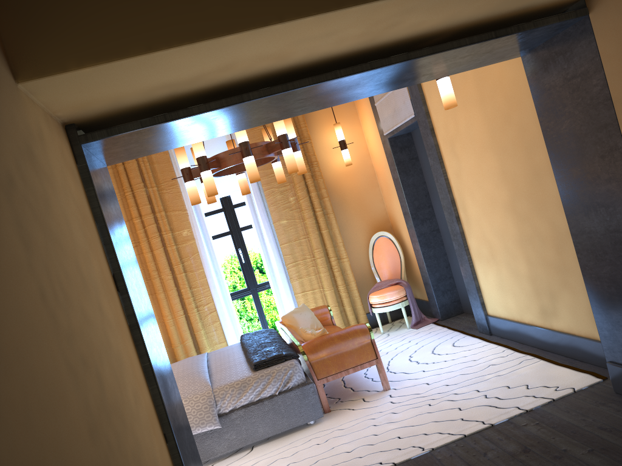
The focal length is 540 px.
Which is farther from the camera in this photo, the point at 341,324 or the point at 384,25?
the point at 341,324

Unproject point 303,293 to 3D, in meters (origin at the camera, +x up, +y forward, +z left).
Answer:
(-0.59, 6.52, 0.09)

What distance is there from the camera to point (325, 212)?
658 cm

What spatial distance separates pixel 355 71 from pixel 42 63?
4.23 feet

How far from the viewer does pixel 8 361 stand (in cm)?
96

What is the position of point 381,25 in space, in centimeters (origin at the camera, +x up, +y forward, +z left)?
(86, 213, -28)

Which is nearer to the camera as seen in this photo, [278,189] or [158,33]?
[158,33]

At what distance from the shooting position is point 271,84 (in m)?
2.48

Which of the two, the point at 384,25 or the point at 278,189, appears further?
the point at 278,189

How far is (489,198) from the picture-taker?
4.44 metres

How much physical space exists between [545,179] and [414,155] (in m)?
2.52

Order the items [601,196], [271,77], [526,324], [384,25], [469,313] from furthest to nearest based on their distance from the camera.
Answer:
[469,313]
[526,324]
[601,196]
[271,77]
[384,25]

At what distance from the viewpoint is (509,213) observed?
422cm

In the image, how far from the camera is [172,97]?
224 centimetres

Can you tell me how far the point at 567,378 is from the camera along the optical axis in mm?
3655

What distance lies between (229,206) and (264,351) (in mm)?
2697

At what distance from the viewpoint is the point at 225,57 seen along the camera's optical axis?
1951 millimetres

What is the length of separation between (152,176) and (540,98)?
4.35 metres

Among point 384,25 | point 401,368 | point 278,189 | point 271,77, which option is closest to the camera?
point 384,25

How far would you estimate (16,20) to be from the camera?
1.63 meters

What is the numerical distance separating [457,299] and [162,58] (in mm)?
5070

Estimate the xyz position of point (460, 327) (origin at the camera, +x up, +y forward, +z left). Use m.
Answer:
(-0.88, 5.67, -1.57)

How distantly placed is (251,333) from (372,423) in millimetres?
2019
